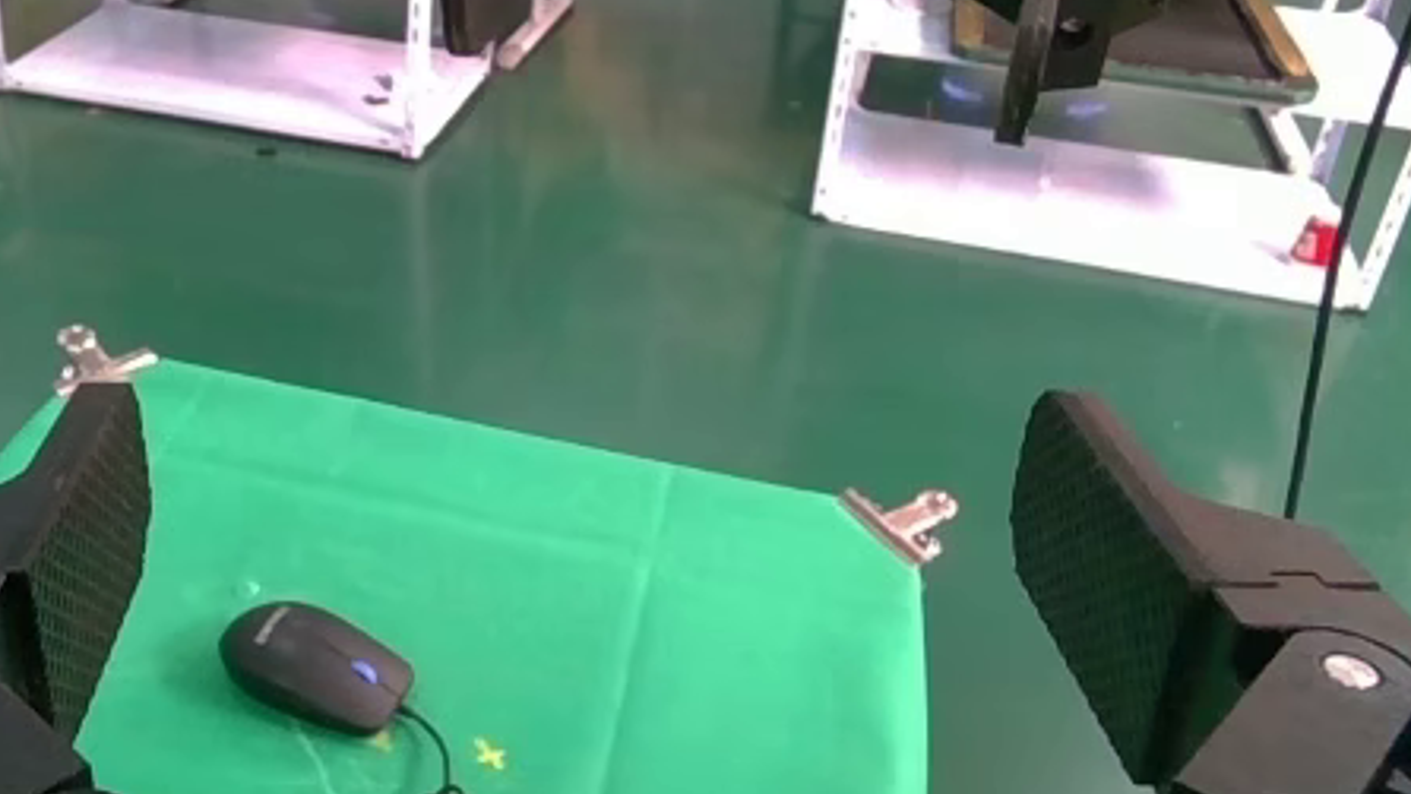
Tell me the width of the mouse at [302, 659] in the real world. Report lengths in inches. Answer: Around 2.1 inches.
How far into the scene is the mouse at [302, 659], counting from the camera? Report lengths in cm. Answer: Around 69.9 centimetres.
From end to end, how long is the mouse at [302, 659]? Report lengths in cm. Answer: Around 9.9 centimetres.
